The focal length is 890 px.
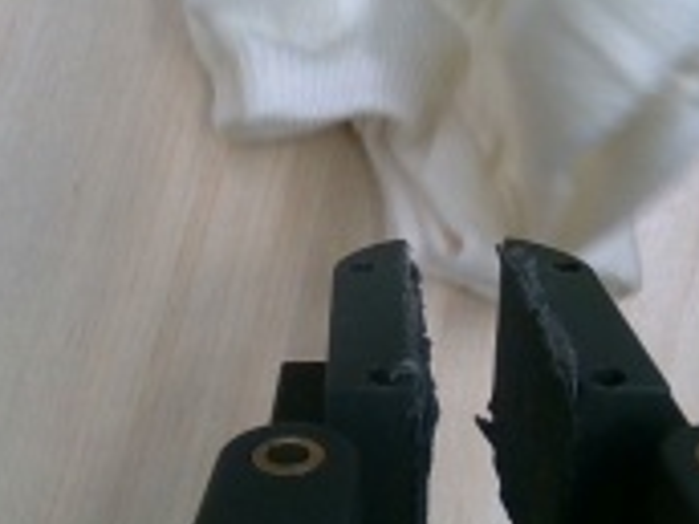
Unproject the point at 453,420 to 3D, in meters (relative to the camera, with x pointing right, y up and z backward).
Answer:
(0.017, -0.026, -0.146)

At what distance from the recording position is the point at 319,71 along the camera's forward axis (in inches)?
5.47

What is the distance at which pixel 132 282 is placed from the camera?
14.6cm

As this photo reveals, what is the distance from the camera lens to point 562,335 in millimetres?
78

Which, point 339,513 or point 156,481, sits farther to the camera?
point 156,481

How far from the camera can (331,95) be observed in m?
0.135

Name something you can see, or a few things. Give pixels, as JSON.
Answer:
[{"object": "sock", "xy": [473, 14]}]

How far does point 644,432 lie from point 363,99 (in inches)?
2.96

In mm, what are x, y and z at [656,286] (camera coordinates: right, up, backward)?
(55, -4, -156)

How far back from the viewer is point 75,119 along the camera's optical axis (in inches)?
5.94

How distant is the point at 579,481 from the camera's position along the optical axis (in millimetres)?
73

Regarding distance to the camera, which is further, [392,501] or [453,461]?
[453,461]

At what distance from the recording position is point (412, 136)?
5.17 inches

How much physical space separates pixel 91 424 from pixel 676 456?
9.9 centimetres

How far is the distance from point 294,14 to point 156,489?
0.258 ft

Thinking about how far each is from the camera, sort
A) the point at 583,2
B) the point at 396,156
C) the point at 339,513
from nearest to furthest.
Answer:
the point at 339,513 → the point at 583,2 → the point at 396,156

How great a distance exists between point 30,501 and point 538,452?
0.089m

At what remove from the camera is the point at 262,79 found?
139mm
